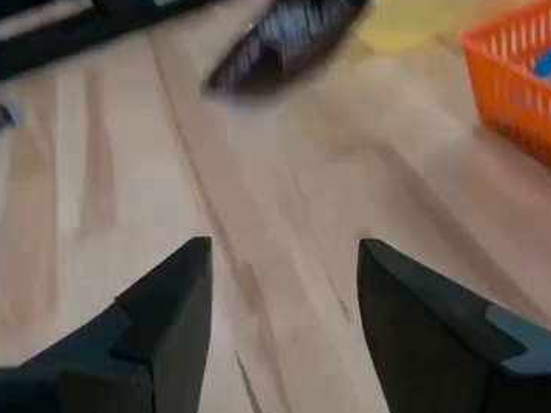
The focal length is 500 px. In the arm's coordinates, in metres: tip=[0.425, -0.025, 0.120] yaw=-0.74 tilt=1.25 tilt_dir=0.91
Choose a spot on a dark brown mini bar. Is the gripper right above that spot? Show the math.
Dark brown mini bar: pixel (281, 31)
Spot straight below the gripper: below the image
Gap right in the image ≈ 0.005 m
Gap up in the image ≈ 0.054 m
Image right, in the arm's axes = (cos(yaw), sin(yaw)) = (cos(-0.74), sin(-0.74)) = (0.738, -0.674)
Image up, in the arm's axes = (-sin(yaw), cos(yaw)) = (0.674, 0.738)
Move = gap right × image right + gap up × image up = 0.005 × (0.738, -0.674) + 0.054 × (0.674, 0.738) = (0.040, 0.036) m
New position = tip + move = (0.425, -0.025) + (0.040, 0.036) = (0.465, 0.011) m
Length of the move = √(0.040² + 0.036²) = 0.054 m
Lined up (within 0.02 m)? 0.054 ≥ 0.02, so no
